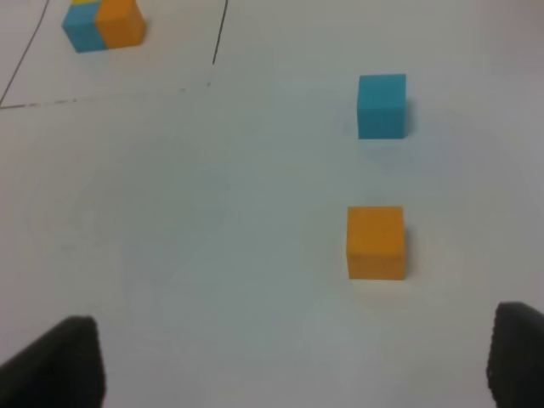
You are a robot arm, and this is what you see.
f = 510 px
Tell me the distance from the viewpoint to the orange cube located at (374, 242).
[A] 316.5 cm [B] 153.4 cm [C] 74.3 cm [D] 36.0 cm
D
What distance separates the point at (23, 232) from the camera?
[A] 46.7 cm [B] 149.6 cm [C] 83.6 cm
A
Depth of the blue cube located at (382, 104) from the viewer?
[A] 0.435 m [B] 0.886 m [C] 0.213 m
A
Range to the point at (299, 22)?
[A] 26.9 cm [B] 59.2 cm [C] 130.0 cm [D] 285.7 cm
B
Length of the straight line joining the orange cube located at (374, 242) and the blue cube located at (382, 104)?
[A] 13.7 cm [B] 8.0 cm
A
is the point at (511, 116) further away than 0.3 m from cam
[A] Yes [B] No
A
